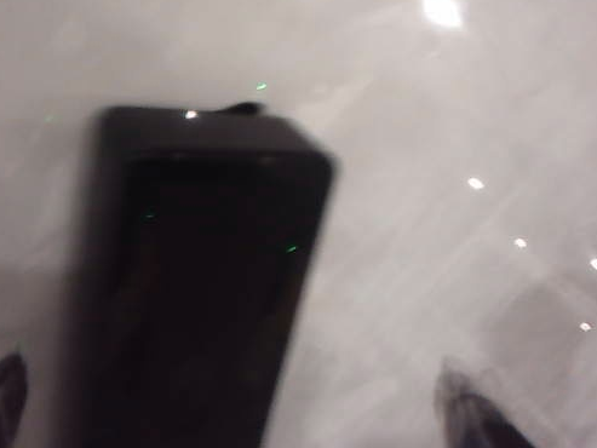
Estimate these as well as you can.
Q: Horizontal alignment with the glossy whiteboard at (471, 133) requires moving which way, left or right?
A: right
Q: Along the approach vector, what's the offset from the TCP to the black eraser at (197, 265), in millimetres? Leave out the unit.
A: 27
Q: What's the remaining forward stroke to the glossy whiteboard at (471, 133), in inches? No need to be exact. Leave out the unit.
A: 4
